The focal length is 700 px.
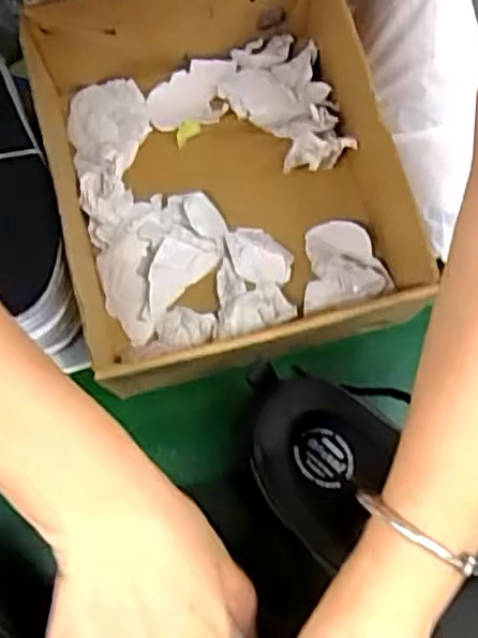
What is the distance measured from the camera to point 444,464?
0.935 ft

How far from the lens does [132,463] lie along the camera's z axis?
32.5 centimetres

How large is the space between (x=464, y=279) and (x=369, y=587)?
0.448ft

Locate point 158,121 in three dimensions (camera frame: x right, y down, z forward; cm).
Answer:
(-6.3, -15.4, 54.3)

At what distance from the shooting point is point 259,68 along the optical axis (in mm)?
551

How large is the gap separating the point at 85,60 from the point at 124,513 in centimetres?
35.2

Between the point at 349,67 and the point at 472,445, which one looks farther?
the point at 349,67

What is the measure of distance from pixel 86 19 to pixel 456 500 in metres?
0.393

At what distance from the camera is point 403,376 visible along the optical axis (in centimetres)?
57.3

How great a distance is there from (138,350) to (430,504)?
0.879 feet

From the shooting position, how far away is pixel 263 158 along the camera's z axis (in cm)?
55.2

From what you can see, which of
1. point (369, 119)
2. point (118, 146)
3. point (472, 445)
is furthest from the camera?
point (118, 146)

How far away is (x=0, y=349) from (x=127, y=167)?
0.258 meters

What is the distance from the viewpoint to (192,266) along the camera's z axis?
1.664 feet

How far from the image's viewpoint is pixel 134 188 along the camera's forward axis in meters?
0.530

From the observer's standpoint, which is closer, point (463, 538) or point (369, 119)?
point (463, 538)

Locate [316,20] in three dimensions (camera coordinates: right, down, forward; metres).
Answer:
(0.060, -0.230, 0.529)

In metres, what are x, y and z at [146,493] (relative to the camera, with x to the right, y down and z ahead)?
(-0.042, 0.079, 0.324)

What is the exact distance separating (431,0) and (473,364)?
1.050 ft

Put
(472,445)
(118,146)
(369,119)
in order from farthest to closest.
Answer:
(118,146) > (369,119) > (472,445)

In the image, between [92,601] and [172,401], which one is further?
[172,401]

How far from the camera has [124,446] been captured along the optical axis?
32.6cm

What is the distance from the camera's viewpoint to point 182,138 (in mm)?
543
